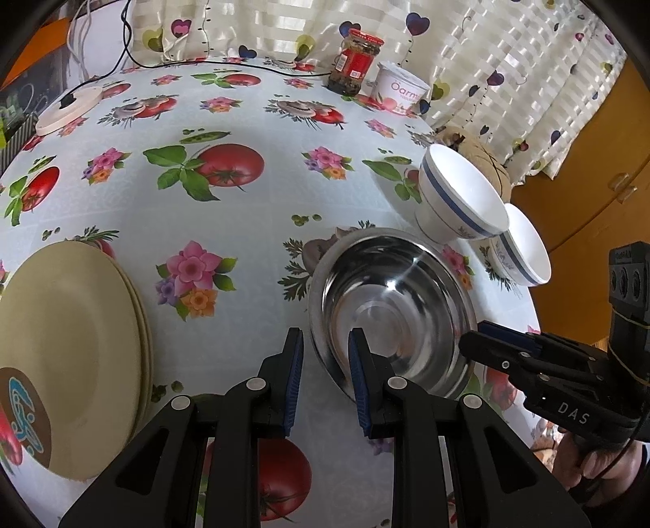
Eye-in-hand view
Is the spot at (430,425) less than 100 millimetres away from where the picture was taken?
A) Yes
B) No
A)

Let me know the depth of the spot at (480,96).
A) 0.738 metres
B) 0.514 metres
B)

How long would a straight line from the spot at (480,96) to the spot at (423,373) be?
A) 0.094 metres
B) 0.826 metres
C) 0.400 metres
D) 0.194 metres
B)

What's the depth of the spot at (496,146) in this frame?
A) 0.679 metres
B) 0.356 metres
A)

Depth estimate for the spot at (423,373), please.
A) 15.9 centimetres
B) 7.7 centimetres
A)

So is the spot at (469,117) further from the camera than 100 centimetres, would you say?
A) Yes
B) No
B)

